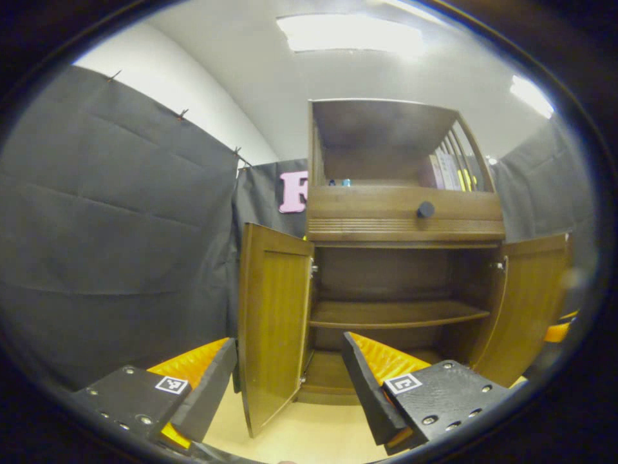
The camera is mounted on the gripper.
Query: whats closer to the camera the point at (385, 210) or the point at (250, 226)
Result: The point at (250, 226)
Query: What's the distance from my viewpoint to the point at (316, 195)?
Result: 51.9 centimeters
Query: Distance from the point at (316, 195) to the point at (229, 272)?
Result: 97.2 centimeters
